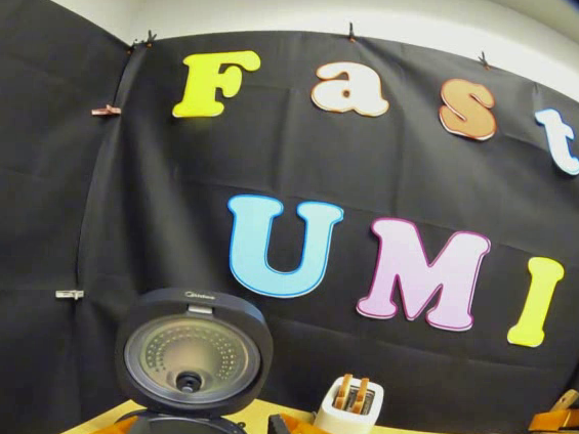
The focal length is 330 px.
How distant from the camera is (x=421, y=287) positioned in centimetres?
85.6

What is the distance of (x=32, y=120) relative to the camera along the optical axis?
733 millimetres

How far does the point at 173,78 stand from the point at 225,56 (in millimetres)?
218

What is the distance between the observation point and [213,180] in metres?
1.007

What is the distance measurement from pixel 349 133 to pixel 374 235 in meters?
0.350

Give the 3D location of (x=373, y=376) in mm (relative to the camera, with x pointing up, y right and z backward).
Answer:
(-499, 269, -826)

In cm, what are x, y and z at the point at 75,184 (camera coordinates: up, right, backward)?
(15.4, -70.5, -93.4)

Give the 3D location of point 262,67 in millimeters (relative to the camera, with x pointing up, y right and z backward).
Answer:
(603, -59, -1046)

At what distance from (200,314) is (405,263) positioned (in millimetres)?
651

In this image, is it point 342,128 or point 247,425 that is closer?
point 247,425

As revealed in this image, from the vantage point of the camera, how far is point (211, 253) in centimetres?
97.5

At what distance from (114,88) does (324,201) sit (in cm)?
95.7

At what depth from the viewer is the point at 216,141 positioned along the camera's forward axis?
1.026 m

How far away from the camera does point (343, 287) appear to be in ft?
2.927

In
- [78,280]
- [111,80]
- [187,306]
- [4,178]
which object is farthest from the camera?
[111,80]

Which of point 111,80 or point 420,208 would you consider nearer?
point 420,208

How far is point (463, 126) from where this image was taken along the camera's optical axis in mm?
904

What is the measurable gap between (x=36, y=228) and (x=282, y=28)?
1194 mm

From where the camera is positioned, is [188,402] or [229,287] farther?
[229,287]

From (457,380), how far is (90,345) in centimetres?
122.6

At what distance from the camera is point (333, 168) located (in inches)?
37.55

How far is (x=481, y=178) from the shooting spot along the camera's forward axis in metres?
0.879

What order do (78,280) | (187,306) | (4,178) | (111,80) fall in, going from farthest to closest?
(111,80) > (78,280) > (4,178) > (187,306)
